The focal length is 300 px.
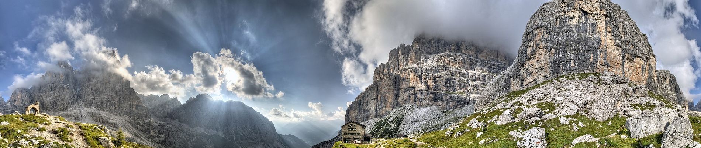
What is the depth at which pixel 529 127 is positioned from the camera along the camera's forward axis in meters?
72.9

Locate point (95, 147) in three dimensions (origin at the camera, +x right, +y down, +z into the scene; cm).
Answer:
(-5823, 1682, 6775)

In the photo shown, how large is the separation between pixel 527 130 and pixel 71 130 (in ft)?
351

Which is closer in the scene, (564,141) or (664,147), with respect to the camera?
(664,147)

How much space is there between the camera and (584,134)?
200 feet

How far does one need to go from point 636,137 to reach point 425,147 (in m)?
38.4

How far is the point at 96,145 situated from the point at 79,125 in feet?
49.0

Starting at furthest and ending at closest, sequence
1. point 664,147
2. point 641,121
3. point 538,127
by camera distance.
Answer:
point 538,127
point 641,121
point 664,147

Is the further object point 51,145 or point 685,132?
point 51,145

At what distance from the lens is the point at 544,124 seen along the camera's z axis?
74.7 m

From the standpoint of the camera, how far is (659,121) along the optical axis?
50.3m

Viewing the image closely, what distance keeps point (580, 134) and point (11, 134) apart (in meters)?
113

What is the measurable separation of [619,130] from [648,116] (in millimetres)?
10265

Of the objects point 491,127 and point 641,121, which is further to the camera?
point 491,127

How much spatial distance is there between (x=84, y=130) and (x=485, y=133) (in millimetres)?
99289

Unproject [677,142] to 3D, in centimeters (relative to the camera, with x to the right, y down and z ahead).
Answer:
(4899, 1018, 4434)

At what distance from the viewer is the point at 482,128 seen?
77000 millimetres

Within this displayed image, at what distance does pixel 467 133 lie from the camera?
7781cm

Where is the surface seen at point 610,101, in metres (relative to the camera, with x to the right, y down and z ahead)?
(68.52, 7.26, 78.25)

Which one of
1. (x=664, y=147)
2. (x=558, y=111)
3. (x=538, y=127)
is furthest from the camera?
(x=558, y=111)

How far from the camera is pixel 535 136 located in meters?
59.2

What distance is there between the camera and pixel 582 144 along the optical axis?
180 feet

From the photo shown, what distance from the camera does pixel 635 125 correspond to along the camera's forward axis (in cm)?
5412
